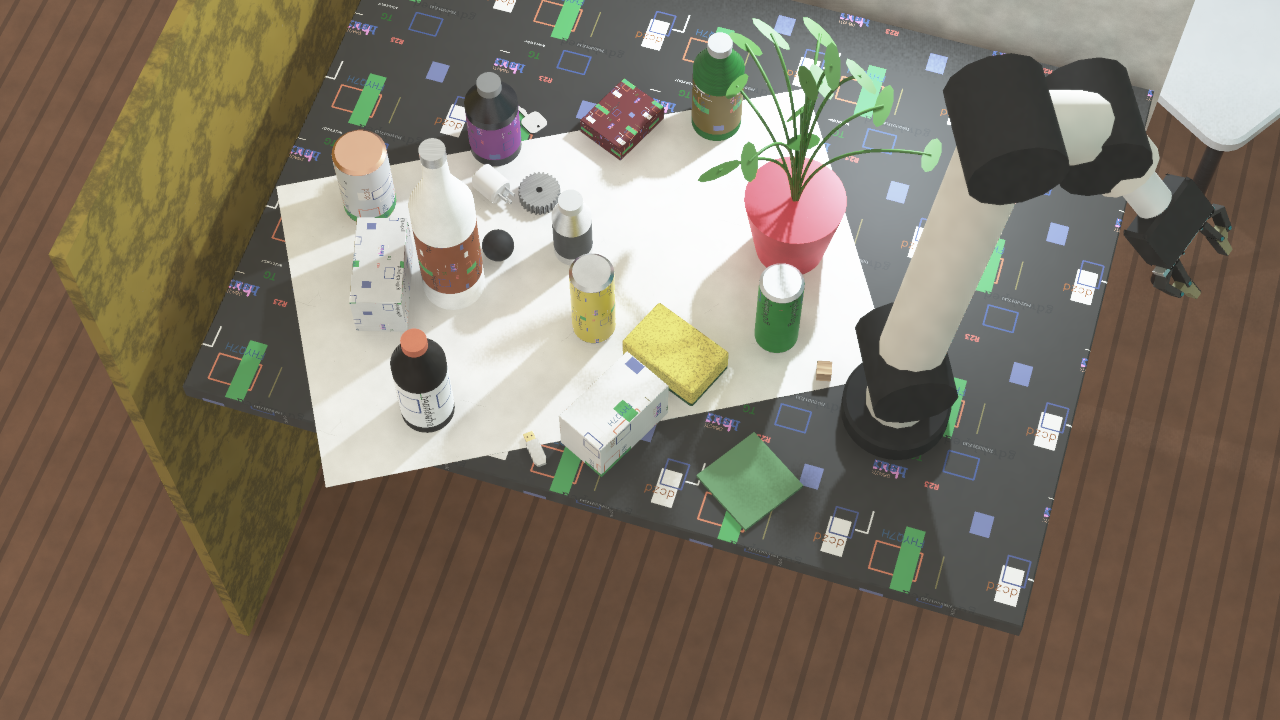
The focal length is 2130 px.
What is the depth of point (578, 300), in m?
2.499
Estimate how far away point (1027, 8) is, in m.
2.721
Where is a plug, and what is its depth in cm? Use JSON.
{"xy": [535, 449], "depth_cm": 251.5}
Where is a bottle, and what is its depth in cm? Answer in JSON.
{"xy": [571, 227], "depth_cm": 256.3}
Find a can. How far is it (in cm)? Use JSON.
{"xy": [364, 175], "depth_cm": 256.2}
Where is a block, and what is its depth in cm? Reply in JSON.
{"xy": [823, 370], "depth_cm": 255.0}
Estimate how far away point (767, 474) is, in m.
2.503
